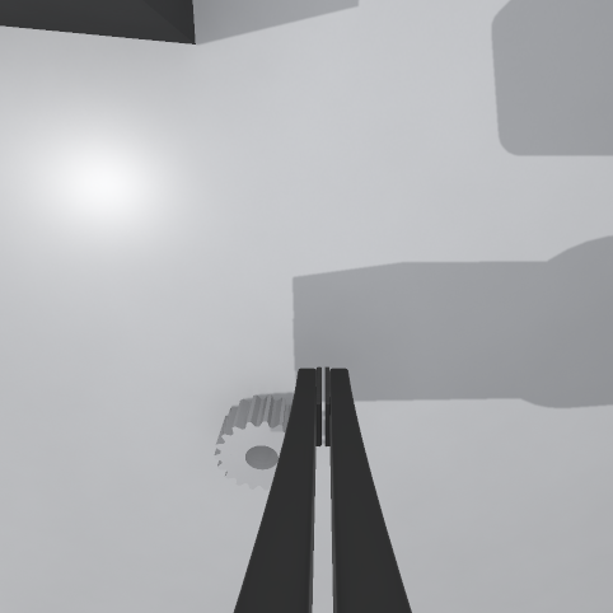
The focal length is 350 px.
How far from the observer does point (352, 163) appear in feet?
0.36

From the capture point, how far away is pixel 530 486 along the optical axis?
16.9cm

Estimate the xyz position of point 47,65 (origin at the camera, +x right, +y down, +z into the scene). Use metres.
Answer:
(-0.071, -0.067, 0.102)

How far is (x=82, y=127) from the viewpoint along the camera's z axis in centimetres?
10.8

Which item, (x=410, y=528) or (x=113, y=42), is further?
(x=410, y=528)

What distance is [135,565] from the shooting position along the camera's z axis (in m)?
0.20

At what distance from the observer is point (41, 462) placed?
166mm

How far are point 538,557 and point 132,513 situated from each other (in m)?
0.22

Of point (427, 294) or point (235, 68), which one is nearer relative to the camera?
point (235, 68)

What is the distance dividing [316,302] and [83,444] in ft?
0.40

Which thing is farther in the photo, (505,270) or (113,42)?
(505,270)

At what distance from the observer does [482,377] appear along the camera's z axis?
142mm

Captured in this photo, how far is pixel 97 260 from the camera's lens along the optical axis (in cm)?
12.5

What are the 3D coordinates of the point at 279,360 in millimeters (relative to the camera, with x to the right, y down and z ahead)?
(-10, 22, 141)

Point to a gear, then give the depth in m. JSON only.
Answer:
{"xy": [249, 433], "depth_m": 0.136}

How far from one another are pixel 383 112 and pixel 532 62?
0.04 m

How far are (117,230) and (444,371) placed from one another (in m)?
0.13

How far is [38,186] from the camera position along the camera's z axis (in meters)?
0.12
